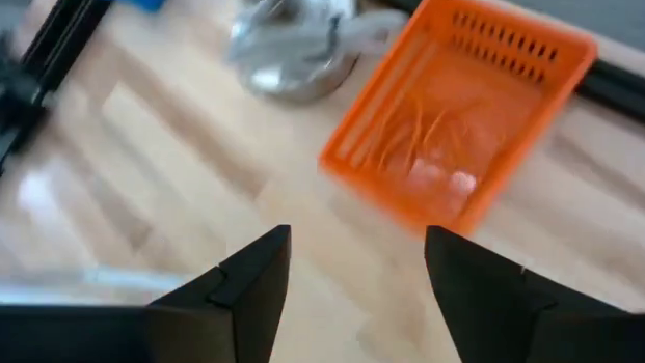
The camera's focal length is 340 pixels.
[INFO] the spot at pixel (623, 179) distance from lens: 22.2 centimeters.
[INFO] which farther the spot at pixel (539, 140) or the spot at pixel (452, 258): The spot at pixel (539, 140).
[INFO] the spot at pixel (189, 339) or the spot at pixel (402, 56) in front: The spot at pixel (189, 339).
[INFO] the spot at pixel (85, 241)/the spot at pixel (425, 172) closer to camera: The spot at pixel (425, 172).
[INFO] estimated 3D distance, the spot at pixel (189, 339) to the spot at pixel (402, 56): 24.5 centimeters.
